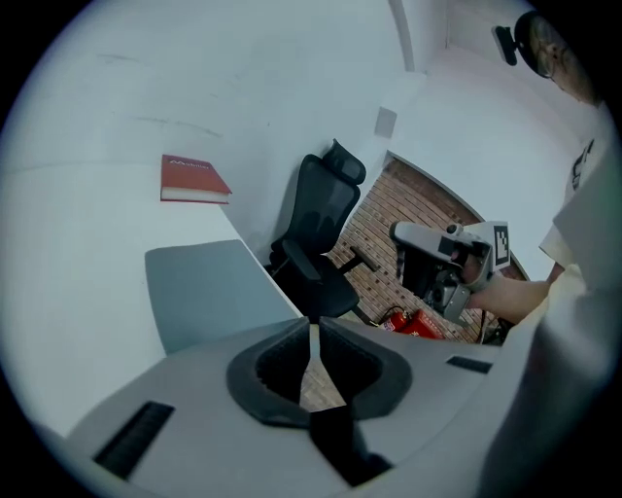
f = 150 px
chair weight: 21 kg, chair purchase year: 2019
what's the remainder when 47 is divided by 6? The remainder is 5, since 6 times 7 is 42.
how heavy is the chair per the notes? 21 kg
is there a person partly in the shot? Yes, on the right side
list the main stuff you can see Red book, grey mat, white table, black chair, handheld gripper, person, red items on the floor
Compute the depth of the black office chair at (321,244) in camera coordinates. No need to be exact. 102 cm.
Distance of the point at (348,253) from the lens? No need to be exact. 143 cm.
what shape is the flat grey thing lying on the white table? It looks roughly rectangular with rounded corners.
